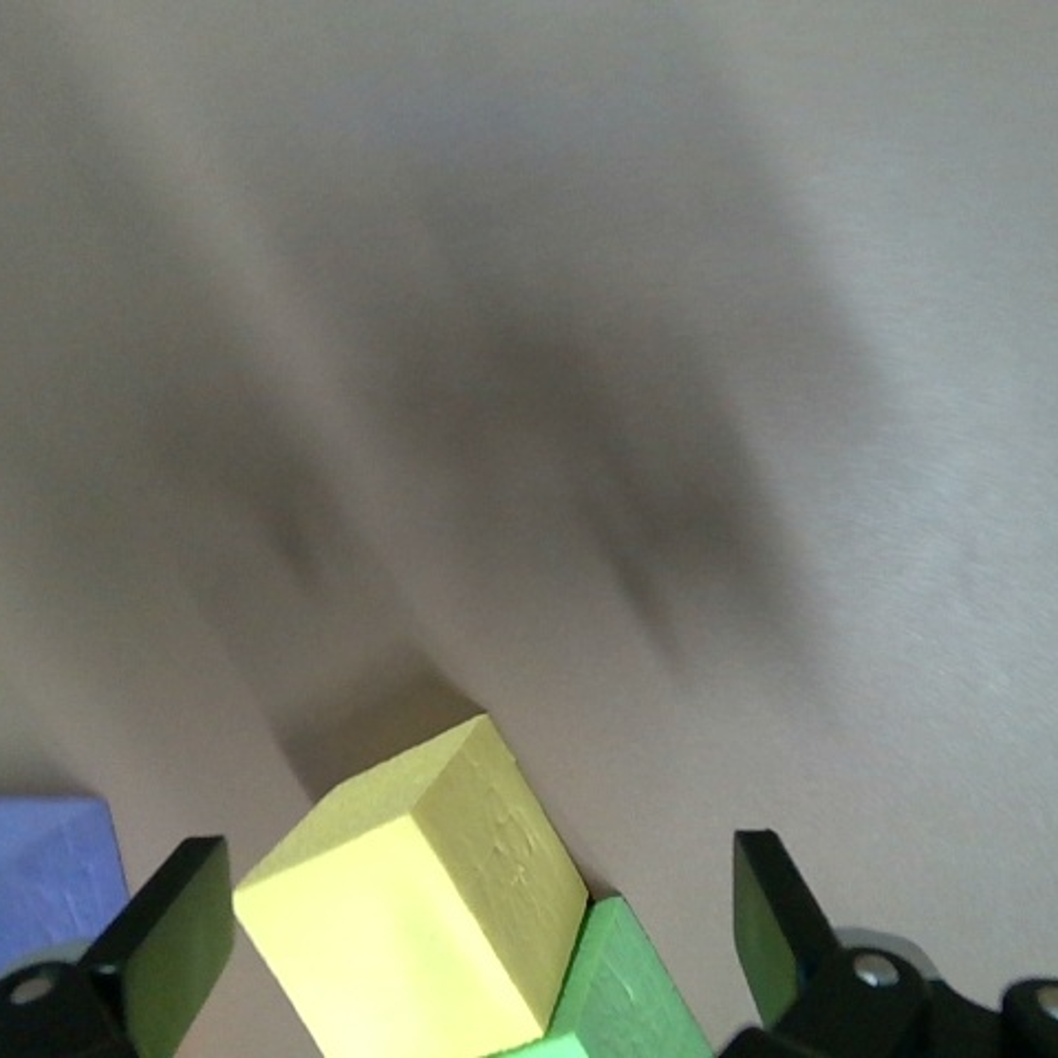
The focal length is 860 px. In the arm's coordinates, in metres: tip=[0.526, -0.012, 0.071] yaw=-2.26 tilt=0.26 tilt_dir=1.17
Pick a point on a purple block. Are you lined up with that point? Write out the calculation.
Purple block: pixel (3, 880)
Where the gripper would land: (567, 698)
Error right in the image ≈ -0.160 m
Error up in the image ≈ -0.056 m
Image right, in the arm's axes = (cos(yaw), sin(yaw)) = (cos(-2.26), sin(-2.26)) = (-0.636, -0.772)
Image up, in the arm's axes = (-sin(yaw), cos(yaw)) = (0.772, -0.636)
Move = error right * image right + error up * image up = -0.160 * (-0.636, -0.772) + (-0.056) * (0.772, -0.636) = (0.059, 0.159) m
Target = tip + move = (0.526, -0.012) + (0.059, 0.159) = (0.585, 0.147) m
Distance to move = sqrt(0.059^2 + 0.159^2) = 0.170 m
Lined up (within 0.02 m)? 0.170 >= 0.02, so no
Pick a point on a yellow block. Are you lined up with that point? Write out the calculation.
Yellow block: pixel (415, 915)
Where the gripper would land: (567, 698)
Error right in the image ≈ -0.025 m
Error up in the image ≈ -0.035 m
Image right, in the arm's axes = (cos(yaw), sin(yaw)) = (cos(-2.26), sin(-2.26)) = (-0.636, -0.772)
Image up, in the arm's axes = (-sin(yaw), cos(yaw)) = (0.772, -0.636)
Move = error right * image right + error up * image up = -0.025 * (-0.636, -0.772) + (-0.035) * (0.772, -0.636) = (-0.011, 0.042) m
Target = tip + move = (0.526, -0.012) + (-0.011, 0.042) = (0.515, 0.030) m
Distance to move = sqrt((-0.011)^2 + 0.042^2) = 0.043 m
Lined up (within 0.02 m)? 0.043 >= 0.02, so no
